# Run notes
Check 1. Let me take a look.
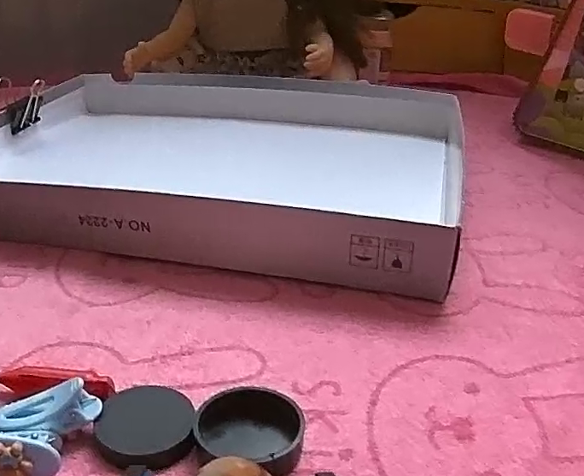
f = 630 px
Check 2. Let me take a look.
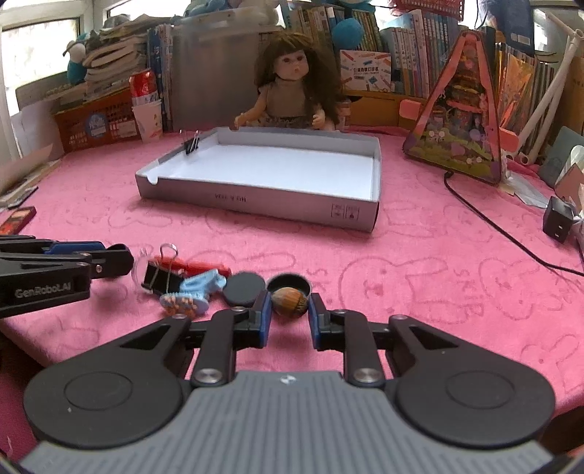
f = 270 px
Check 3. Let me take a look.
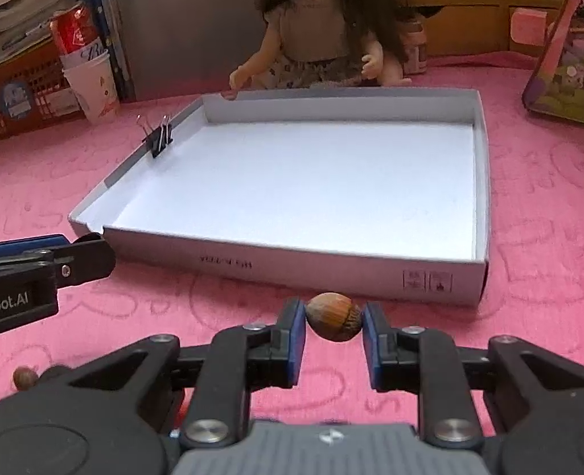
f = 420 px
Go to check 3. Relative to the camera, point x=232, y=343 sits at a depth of 92 millimeters.
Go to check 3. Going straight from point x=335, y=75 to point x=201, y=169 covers 207 millimeters.
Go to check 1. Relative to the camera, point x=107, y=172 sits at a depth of 390 millimeters.
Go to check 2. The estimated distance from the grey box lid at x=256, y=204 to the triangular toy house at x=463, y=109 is 371 millimeters.
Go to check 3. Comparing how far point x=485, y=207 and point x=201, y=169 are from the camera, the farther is point x=201, y=169.
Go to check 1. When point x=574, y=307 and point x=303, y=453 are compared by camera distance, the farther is point x=574, y=307.
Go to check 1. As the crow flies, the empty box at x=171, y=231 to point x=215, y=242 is 21 millimeters.
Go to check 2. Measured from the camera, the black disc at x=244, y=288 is 200 millimeters away.
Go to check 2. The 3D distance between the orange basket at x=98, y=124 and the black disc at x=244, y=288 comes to 753 millimeters.
